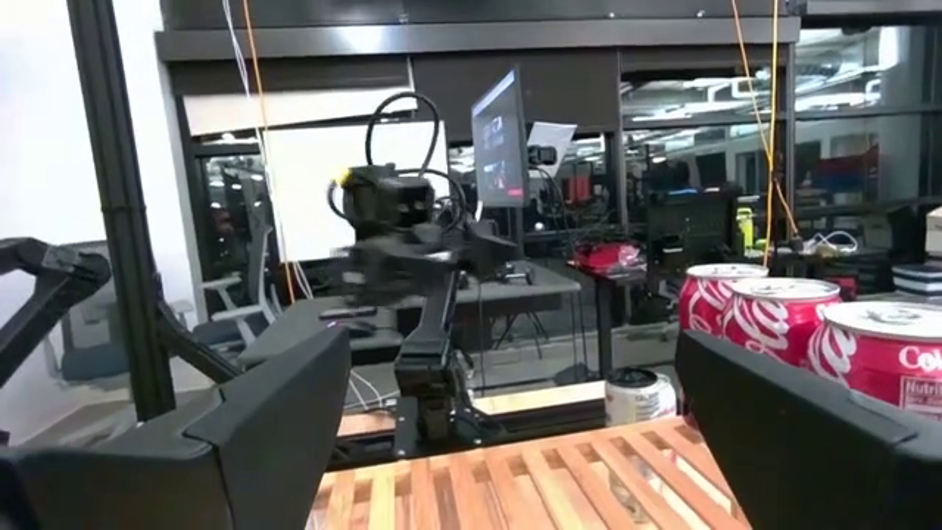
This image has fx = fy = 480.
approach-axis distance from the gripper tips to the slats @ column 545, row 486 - 14.9 centimeters
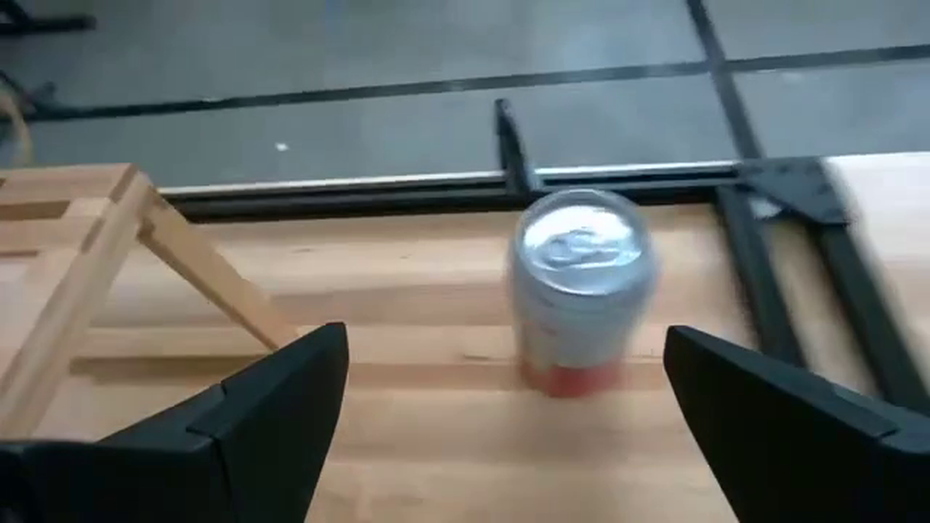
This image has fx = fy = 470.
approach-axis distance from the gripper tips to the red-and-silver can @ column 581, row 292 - 8.0 centimeters
